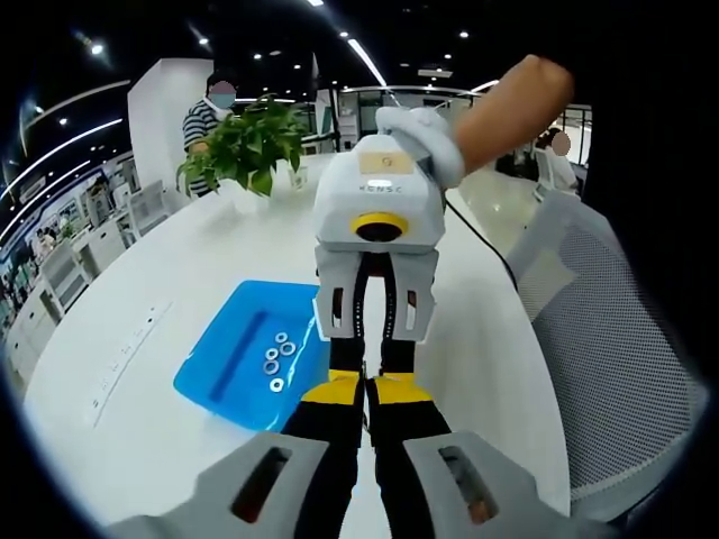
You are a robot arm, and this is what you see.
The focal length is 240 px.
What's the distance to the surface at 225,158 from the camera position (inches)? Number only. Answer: 18.9
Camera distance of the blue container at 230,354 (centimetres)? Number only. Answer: 23.6
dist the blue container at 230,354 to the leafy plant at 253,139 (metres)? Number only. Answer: 0.475
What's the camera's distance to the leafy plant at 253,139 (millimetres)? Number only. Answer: 455
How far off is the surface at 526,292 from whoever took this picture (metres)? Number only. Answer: 0.331
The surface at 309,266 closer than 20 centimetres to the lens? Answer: No
